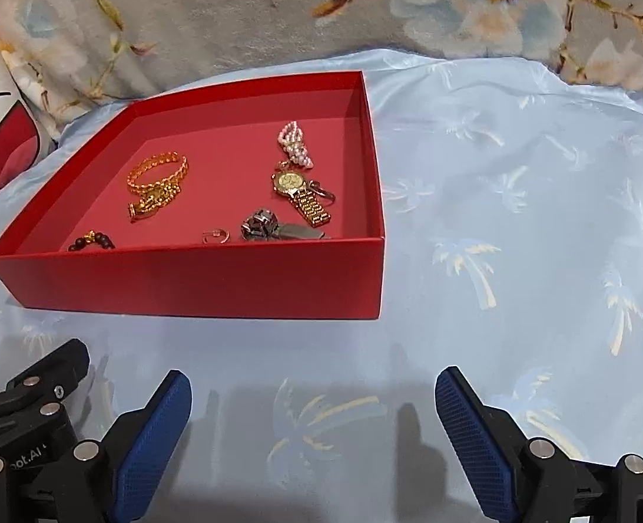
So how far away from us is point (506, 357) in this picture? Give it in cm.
about 14.5 cm
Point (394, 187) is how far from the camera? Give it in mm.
about 249 mm
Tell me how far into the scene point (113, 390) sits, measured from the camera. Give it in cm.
about 14.7 cm
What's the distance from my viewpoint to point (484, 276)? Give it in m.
about 0.182 m
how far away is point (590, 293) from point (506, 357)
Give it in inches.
about 2.9 in
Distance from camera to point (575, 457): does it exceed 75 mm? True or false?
true
